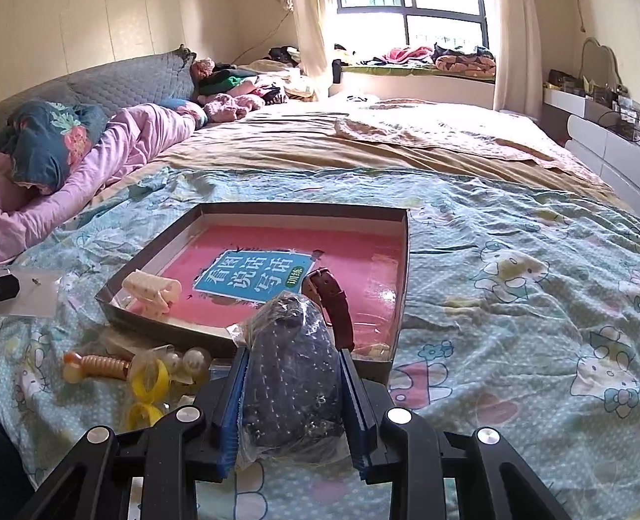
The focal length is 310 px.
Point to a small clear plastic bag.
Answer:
(29, 291)

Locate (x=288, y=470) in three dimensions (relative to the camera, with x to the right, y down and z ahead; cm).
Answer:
(-1.7, 13.0, 15.5)

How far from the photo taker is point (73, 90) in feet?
3.407

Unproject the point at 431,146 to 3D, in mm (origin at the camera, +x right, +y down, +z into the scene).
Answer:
(279, -282, 686)

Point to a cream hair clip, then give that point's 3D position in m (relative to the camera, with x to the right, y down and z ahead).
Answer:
[150, 293], at (-0.166, 0.031, 0.264)

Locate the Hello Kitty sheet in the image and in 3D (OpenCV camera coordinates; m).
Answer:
[519,353], at (0.172, 0.074, 0.209)

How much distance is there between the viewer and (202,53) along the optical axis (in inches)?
81.70

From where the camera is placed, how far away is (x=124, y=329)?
0.859ft

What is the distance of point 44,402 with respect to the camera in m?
0.177

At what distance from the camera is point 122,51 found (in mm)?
1388

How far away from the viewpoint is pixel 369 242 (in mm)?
363

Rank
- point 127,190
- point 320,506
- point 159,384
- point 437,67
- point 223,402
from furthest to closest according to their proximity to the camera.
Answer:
1. point 437,67
2. point 127,190
3. point 159,384
4. point 320,506
5. point 223,402

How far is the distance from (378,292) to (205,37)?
9.533ft

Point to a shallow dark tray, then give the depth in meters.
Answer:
(406, 273), 0.256 meters

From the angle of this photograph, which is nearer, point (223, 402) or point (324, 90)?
point (223, 402)

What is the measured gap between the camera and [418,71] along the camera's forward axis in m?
2.261

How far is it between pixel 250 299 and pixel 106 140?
2.890ft

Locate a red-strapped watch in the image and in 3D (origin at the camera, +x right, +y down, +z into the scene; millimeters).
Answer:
(336, 303), at (11, 28, 196)

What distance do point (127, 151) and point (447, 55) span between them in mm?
2645

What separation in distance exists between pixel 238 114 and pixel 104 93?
2.733 feet

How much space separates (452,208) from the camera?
0.416m

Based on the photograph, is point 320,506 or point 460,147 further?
point 460,147
